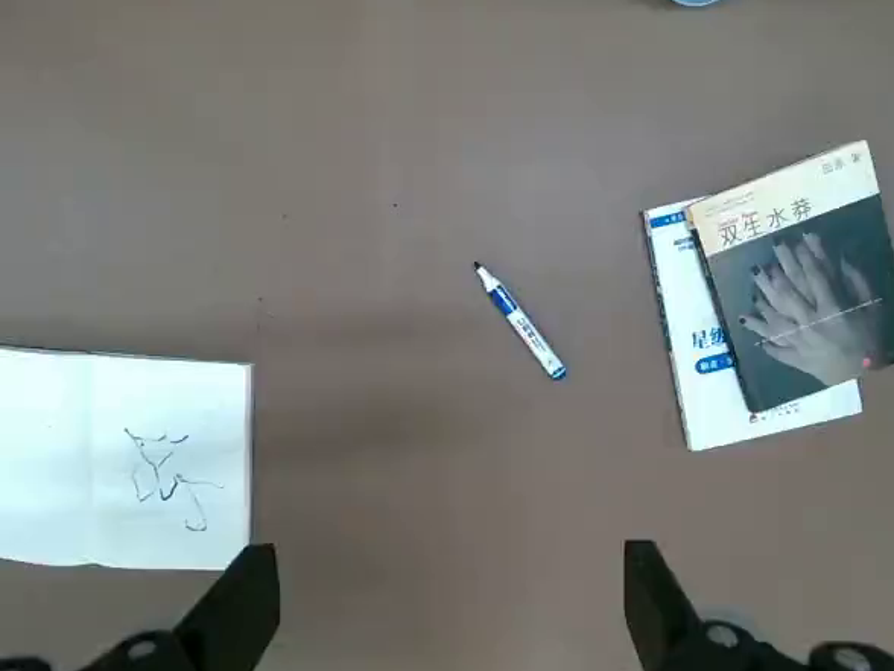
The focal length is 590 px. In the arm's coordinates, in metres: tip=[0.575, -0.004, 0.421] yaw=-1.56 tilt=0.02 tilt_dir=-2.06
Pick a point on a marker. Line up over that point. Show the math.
Marker: at (502, 297)
Going straight down, the gripper lands at: (472, 341)
Offset right in the picture ≈ 0.028 m
Offset up in the picture ≈ 0.042 m
Picture right, in the arm's axes = (cos(yaw), sin(yaw)) = (cos(-1.56), sin(-1.56)) = (0.011, -1.000)
Picture up, in the arm's axes = (-sin(yaw), cos(yaw)) = (1.000, 0.011)
Move = offset right * picture right + offset up * picture up = 0.028 * (0.011, -1.000) + 0.042 * (1.000, 0.011) = (0.042, -0.028) m
New position = tip + move = (0.575, -0.004) + (0.042, -0.028) = (0.617, -0.032) m
Length of the move = sqrt(0.042^2 + (-0.028)^2) = 0.050 m
Lined up before the move (within 0.02 m)? 0.050 >= 0.02, so no
